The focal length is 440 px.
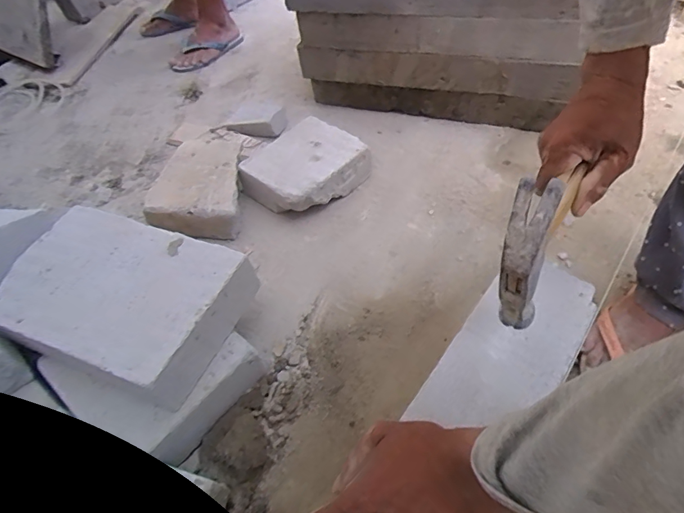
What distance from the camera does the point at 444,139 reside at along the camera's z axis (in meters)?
0.938

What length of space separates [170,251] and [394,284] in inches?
13.36

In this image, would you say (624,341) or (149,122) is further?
(149,122)

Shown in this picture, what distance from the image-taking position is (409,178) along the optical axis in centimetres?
86.7

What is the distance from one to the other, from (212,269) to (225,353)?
0.110m

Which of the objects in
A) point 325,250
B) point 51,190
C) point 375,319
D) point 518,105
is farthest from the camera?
point 51,190

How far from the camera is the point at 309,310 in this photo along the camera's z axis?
70.3 centimetres

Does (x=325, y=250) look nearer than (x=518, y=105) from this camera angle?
Yes

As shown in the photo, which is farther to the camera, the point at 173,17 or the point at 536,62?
the point at 173,17

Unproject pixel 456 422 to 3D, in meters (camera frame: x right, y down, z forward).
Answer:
(0.097, 0.140, 0.363)

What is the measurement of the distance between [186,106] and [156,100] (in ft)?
0.356

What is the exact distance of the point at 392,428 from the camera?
13.27 inches

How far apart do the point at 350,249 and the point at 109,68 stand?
42.35 inches

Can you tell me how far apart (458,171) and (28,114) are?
44.59 inches

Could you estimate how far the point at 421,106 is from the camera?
985mm

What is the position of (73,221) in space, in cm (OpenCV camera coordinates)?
(-39.8, -5.2, 68.0)

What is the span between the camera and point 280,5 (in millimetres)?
1475

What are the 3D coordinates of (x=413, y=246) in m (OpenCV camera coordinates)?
(0.125, -0.017, 0.754)

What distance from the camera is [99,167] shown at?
1.022m

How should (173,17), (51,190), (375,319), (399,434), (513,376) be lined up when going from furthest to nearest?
(173,17), (51,190), (375,319), (513,376), (399,434)

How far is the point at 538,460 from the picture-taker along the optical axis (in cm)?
21.4

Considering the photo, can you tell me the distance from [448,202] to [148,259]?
51.8 cm

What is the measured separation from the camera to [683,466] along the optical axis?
0.136 meters
